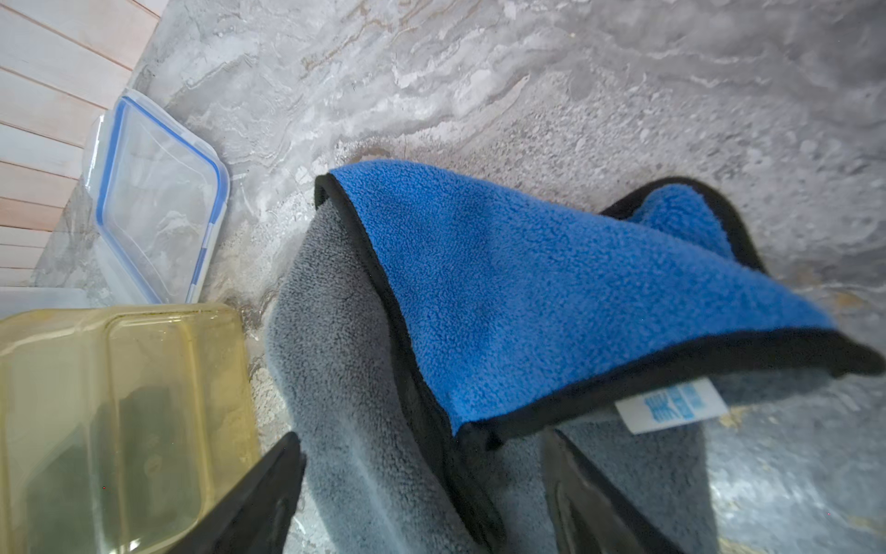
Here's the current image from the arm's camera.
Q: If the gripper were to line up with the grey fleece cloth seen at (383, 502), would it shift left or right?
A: Left.
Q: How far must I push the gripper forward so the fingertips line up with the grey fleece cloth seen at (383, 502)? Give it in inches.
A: 0.2 in from the fingertips.
